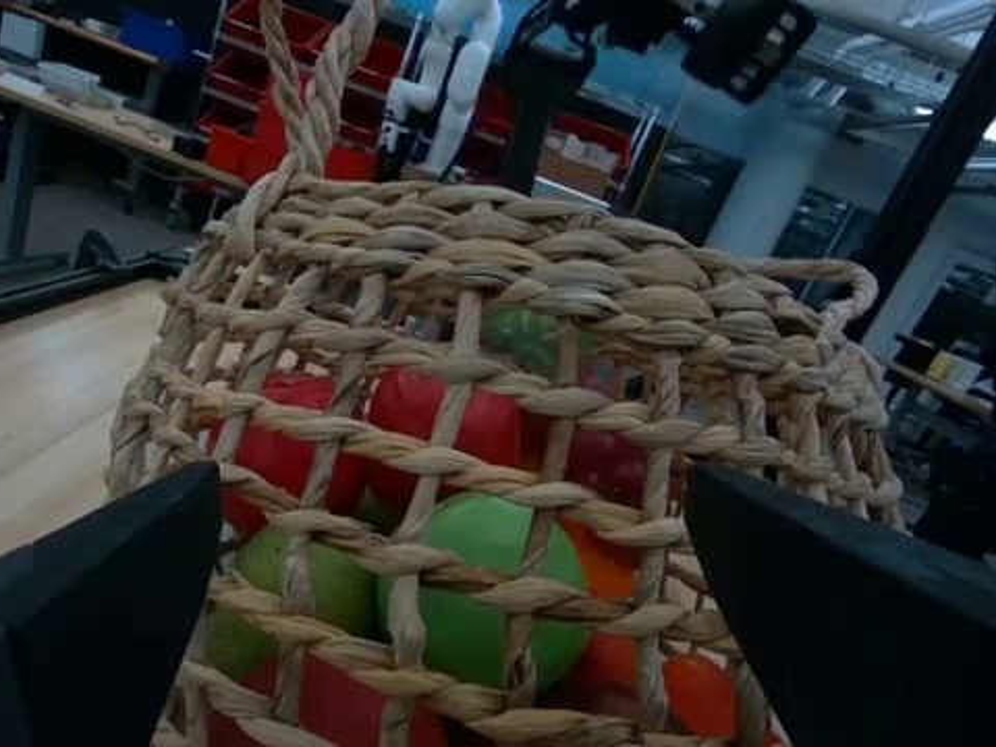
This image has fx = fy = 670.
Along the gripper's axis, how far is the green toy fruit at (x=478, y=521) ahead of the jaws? 4.1 centimetres
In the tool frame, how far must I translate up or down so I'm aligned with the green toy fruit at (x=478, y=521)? 3.0 centimetres down
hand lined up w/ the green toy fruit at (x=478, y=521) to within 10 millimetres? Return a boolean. false
